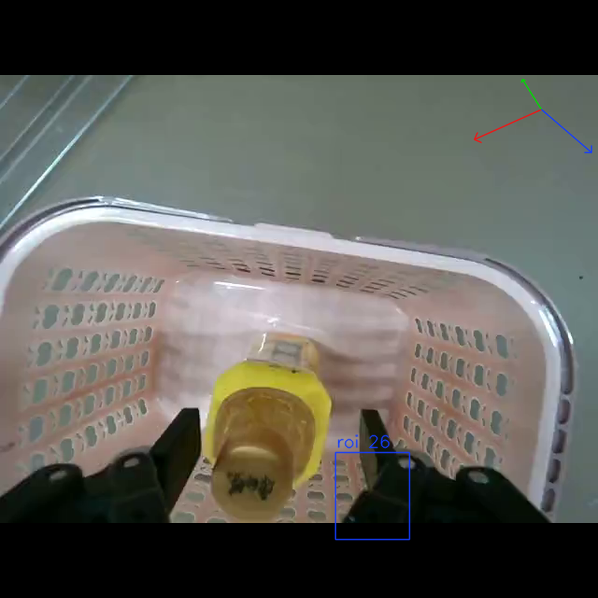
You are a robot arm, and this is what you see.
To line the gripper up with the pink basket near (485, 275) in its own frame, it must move 6.2cm up.
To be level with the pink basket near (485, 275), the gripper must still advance 3.1cm.
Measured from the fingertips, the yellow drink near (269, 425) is 1.1cm away.
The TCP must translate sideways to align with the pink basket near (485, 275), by 9.9cm right.
